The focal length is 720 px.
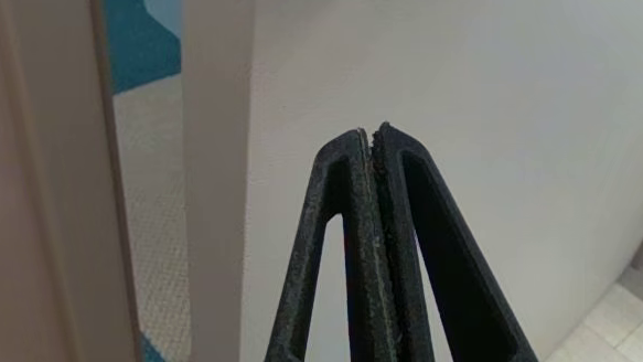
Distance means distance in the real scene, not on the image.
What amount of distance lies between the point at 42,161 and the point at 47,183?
12 millimetres

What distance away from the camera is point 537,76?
1.534ft

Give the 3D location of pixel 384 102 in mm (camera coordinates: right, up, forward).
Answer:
(29, 36, 337)

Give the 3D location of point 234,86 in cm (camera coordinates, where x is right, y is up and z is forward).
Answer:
(-3.3, 3.5, 26.9)

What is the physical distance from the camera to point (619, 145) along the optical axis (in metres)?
0.73

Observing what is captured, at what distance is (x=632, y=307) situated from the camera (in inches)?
48.05

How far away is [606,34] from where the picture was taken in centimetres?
52.6

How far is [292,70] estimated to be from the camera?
27.6 centimetres

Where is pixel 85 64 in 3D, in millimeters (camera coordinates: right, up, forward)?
(-97, 47, 291)

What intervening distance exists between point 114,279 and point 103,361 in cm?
6.9

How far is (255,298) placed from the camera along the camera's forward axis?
347 millimetres

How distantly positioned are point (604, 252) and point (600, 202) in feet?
0.71

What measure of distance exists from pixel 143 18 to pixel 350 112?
1.54m

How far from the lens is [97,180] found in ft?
1.07

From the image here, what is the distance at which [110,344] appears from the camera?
40.5 centimetres

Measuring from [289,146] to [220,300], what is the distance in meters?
0.10

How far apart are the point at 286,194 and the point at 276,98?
0.184 feet

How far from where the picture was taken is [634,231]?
1.09 m
